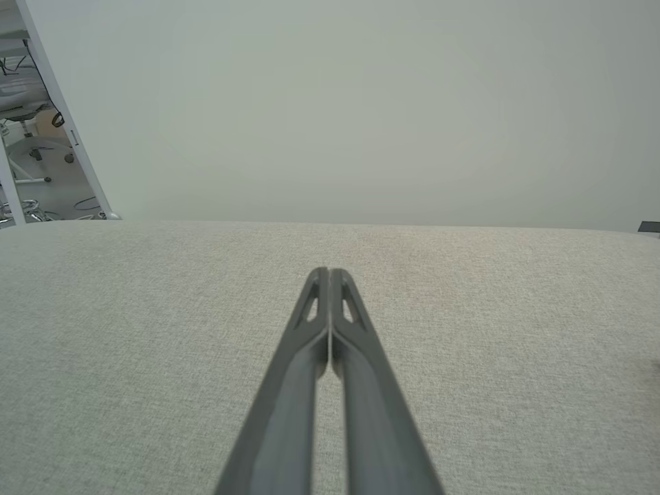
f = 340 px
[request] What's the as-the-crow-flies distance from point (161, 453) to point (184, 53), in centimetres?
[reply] 64.6 centimetres.
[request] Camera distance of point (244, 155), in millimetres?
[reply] 685 millimetres.
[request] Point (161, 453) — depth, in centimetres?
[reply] 20.5 centimetres.
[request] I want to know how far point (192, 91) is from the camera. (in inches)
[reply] 25.0 inches.
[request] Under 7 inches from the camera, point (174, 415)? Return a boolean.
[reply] False
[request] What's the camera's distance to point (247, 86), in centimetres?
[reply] 60.7 centimetres.
